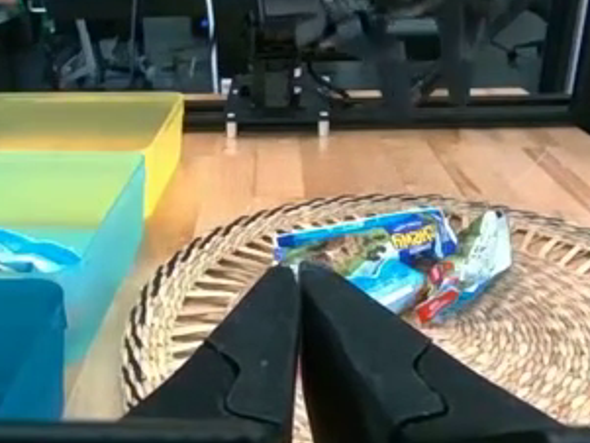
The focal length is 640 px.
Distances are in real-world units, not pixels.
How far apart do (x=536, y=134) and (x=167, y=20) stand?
0.64m

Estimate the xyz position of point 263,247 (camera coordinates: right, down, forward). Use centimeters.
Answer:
(-2.5, 2.0, 48.4)

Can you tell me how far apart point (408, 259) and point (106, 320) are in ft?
0.66

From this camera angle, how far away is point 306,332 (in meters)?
0.09

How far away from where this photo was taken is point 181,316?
1.313 feet

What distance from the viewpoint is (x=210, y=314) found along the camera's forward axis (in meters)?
0.41

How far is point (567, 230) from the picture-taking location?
0.50m

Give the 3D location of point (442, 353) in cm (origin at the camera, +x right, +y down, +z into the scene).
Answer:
(1.6, 1.5, 7.5)

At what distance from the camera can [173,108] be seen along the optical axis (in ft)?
2.01

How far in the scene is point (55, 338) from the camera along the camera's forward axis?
307 mm

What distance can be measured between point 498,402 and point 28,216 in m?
0.52

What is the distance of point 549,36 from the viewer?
81.8cm

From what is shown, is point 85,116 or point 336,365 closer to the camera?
point 336,365

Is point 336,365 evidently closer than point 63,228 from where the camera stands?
Yes

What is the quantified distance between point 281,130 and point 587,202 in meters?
0.34

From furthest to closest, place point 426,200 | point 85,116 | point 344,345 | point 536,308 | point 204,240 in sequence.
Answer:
point 85,116 > point 426,200 > point 204,240 > point 536,308 > point 344,345

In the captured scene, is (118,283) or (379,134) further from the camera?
(379,134)

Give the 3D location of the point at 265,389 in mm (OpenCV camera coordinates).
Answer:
(-3, 17, 65)

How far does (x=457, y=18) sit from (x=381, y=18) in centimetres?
5.7

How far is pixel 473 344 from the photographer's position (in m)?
0.38

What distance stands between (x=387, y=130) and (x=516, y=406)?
0.72 metres

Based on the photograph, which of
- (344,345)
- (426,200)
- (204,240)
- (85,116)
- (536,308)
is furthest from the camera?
(85,116)

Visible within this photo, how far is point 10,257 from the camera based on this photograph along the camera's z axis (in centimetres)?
42.7
